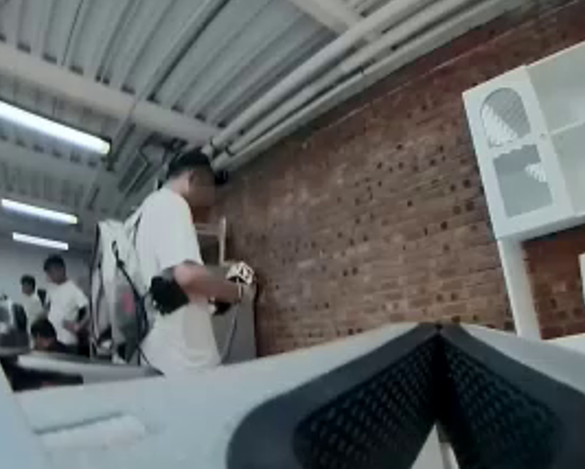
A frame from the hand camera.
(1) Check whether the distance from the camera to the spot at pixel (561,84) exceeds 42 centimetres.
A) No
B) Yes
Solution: B) Yes
